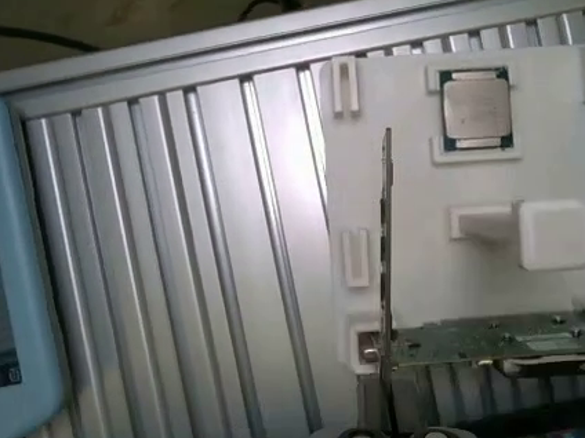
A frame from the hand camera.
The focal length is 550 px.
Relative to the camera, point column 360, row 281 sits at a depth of 34.3 centimetres.
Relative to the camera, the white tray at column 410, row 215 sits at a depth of 35.6 centimetres.
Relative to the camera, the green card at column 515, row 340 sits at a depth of 29.7 centimetres.
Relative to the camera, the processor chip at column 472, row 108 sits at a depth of 33.8 centimetres.
